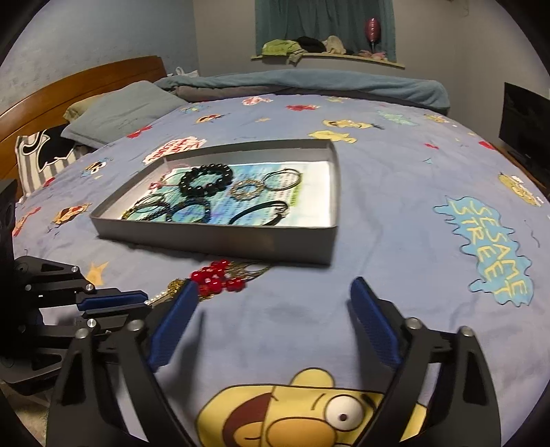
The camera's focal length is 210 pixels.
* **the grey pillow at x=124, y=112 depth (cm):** 74.3
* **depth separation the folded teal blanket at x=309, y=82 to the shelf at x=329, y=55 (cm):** 62.9
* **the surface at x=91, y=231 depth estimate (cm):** 23.0
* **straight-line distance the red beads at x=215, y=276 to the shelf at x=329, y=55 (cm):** 234.2
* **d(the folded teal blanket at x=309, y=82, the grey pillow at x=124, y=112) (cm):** 97.4
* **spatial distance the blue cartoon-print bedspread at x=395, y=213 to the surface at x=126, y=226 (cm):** 27.1
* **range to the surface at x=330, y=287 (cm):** 13.5
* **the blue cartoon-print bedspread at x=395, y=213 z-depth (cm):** 18.7
